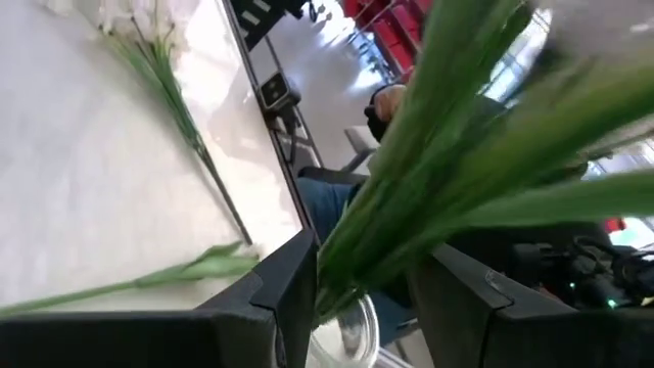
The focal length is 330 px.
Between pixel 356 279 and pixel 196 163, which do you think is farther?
pixel 196 163

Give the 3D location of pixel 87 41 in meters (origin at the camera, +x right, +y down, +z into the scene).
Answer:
(-0.208, -0.125, 0.281)

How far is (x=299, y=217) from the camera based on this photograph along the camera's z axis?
39.8cm

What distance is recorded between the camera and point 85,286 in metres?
0.189

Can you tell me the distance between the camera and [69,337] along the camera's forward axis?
0.036 meters

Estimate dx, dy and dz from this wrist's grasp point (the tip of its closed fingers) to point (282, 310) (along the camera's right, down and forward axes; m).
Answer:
(-0.019, 0.004, -0.048)

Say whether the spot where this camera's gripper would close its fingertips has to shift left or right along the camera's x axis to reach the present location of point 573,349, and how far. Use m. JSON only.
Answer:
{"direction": "right", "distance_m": 0.020}

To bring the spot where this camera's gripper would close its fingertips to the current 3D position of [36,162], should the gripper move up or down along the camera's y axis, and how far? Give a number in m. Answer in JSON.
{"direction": "up", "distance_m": 0.035}

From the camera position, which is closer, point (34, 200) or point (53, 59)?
point (34, 200)

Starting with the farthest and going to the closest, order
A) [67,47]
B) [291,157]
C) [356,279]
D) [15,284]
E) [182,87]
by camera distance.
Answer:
[291,157]
[182,87]
[67,47]
[15,284]
[356,279]

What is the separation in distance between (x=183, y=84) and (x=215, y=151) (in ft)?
0.281

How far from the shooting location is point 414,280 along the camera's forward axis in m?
0.094

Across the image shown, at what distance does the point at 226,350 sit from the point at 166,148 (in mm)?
288

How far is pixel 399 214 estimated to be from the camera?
8.6cm

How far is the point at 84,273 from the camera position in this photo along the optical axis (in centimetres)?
19.2

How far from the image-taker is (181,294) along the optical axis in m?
0.232

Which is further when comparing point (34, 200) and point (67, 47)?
point (67, 47)

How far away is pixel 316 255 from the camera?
98 mm

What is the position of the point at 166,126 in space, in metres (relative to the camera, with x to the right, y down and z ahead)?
(-0.151, -0.056, 0.303)

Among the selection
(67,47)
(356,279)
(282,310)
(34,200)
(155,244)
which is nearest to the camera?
(282,310)

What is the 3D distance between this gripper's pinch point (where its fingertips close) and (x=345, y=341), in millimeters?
267

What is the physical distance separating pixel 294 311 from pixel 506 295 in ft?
0.141

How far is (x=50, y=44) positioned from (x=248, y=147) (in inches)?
7.59

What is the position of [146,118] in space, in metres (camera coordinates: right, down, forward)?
(-0.161, -0.061, 0.289)

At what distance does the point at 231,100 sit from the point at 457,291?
1.294 ft

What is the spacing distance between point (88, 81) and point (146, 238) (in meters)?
0.140

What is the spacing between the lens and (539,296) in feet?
0.207
